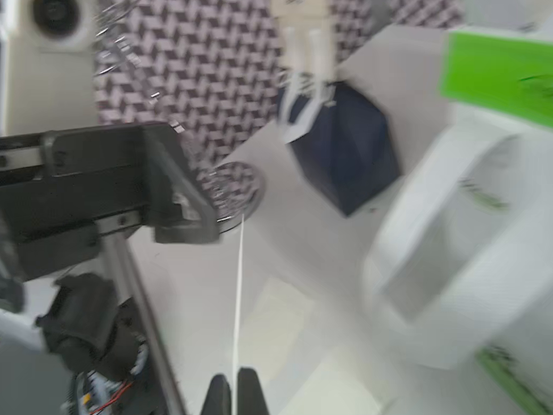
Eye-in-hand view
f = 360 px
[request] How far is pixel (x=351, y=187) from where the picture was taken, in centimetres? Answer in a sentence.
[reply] The camera sees pixel (x=351, y=187) at a depth of 47.1 centimetres.
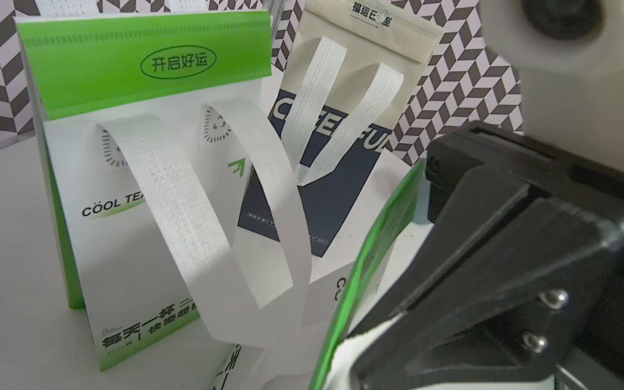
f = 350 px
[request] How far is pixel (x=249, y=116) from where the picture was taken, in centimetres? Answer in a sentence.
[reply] The camera sees pixel (x=249, y=116) at a depth of 19.3 centimetres.
